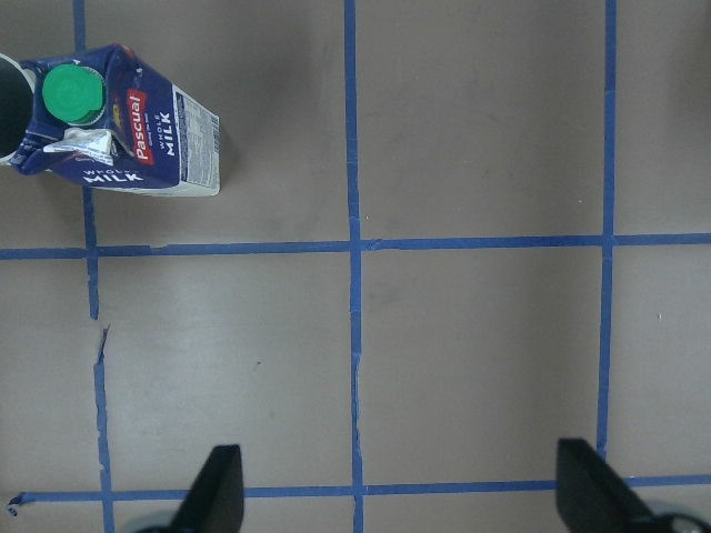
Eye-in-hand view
(1) How far does the green cap sit to either side of the jaws?
a. right: 7 inches b. left: 7 inches
Solution: b
(2) would 2.8 inches of forward travel leave the gripper short of the green cap
a. No b. Yes
Solution: b
